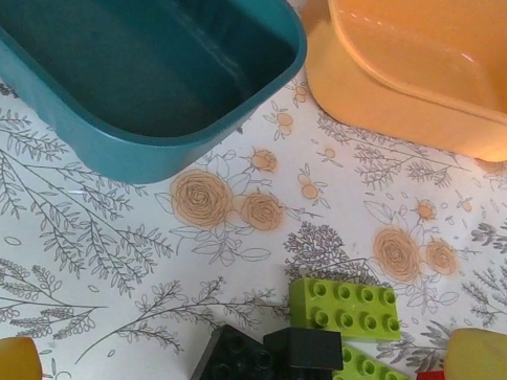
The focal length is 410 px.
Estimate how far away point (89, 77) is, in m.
0.26
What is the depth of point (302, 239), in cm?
26.9
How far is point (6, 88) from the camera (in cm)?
24.1
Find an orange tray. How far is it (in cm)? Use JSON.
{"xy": [424, 58], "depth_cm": 40.5}
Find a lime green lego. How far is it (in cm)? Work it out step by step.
Pixel: (359, 311)
Edge pixels: (290, 303), (396, 315)
Size in pixels = √((396 − 290)² + (315 − 303)²) = 107 px
Physical size ≈ 6.6 cm
Distance = focal length × physical size ÷ size in pixels = 410 × 6.6 ÷ 107 = 25.3 cm
